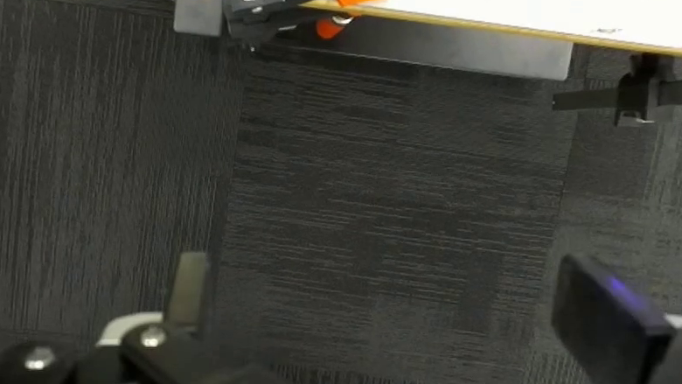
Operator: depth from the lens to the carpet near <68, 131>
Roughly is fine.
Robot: 111 centimeters from the camera.
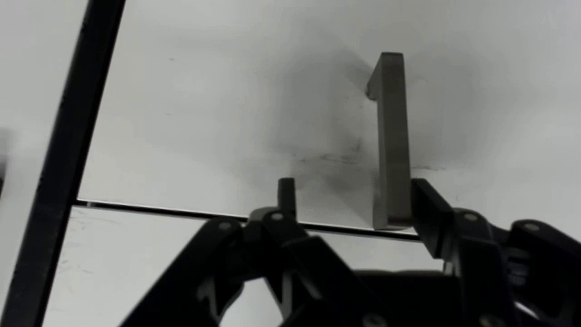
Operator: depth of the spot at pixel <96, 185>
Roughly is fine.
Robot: 18 centimeters from the camera.
